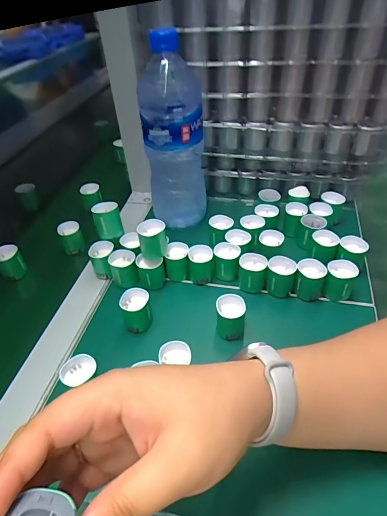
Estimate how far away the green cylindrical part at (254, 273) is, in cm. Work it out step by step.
Endpoints: (253, 253), (253, 294)
True span: about 4.6 cm
Apparent span = 294 - 253 = 41 px
Focal length: about 360 px
Depth = focal length * true span / apparent span = 360 * 4.6 / 41 = 40.4 cm
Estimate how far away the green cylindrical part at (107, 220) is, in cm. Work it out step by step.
Endpoints: (102, 202), (112, 240)
True span: about 4.7 cm
Apparent span = sqrt((112 - 102)^2 + (240 - 202)^2) = 39 px
Depth = focal length * true span / apparent span = 360 * 4.7 / 39 = 43.4 cm
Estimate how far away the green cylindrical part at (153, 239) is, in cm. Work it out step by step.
Endpoints: (152, 218), (152, 260)
True span: about 4.7 cm
Apparent span = 260 - 218 = 42 px
Depth = focal length * true span / apparent span = 360 * 4.7 / 42 = 40.3 cm
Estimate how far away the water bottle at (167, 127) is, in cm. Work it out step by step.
Endpoints: (159, 28), (187, 227)
True span: about 24.8 cm
Apparent span = sqrt((187 - 159)^2 + (227 - 28)^2) = 201 px
Depth = focal length * true span / apparent span = 360 * 24.8 / 201 = 44.4 cm
